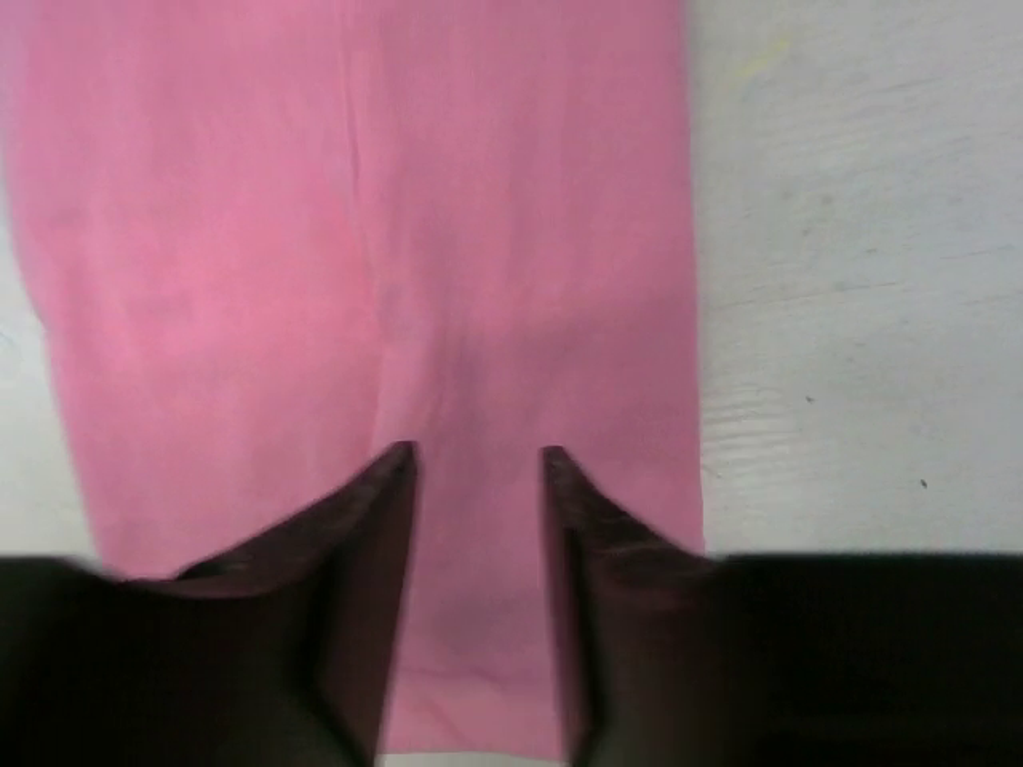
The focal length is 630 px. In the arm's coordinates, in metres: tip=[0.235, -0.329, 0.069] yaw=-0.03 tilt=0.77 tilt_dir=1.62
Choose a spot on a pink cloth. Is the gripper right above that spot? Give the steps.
Pink cloth: pixel (325, 230)
Where the gripper would land: (498, 420)
Offset right in the image ~ -0.056 m
Offset up in the image ~ 0.061 m
Image right, in the arm's axes = (cos(yaw), sin(yaw)) = (cos(-0.03), sin(-0.03)) = (1.000, -0.030)
Image up, in the arm's axes = (-sin(yaw), cos(yaw)) = (0.030, 1.000)
Move = offset right * image right + offset up * image up = -0.056 * (1.000, -0.030) + 0.061 * (0.030, 1.000) = (-0.054, 0.063) m
New position = tip + move = (0.235, -0.329) + (-0.054, 0.063) = (0.181, -0.266) m
Length of the move = sqrt((-0.054)**2 + 0.063**2) = 0.083 m
Lined up (within 0.02 m)? 0.083 >= 0.02, so no
